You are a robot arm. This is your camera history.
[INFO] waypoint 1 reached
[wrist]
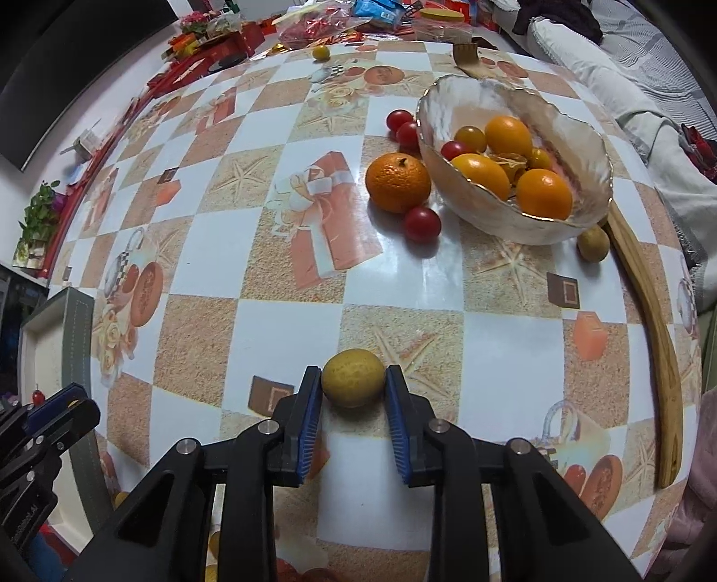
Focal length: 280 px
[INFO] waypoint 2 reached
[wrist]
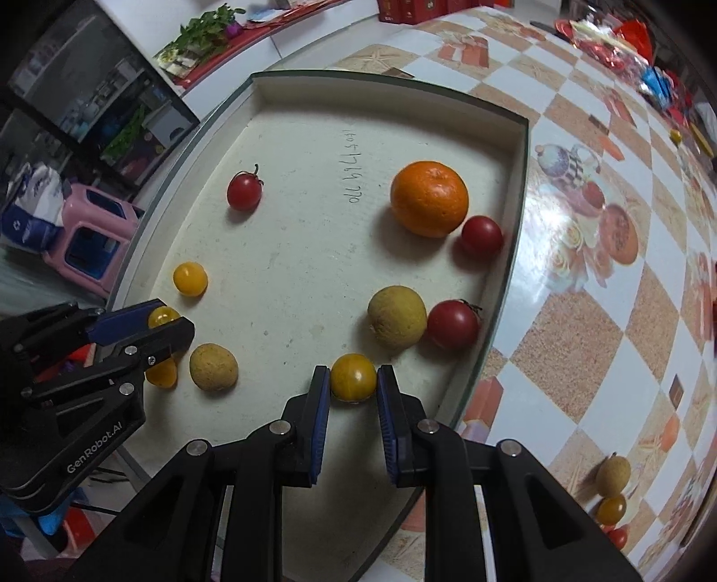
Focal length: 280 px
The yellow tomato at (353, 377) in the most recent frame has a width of 0.8 inches.
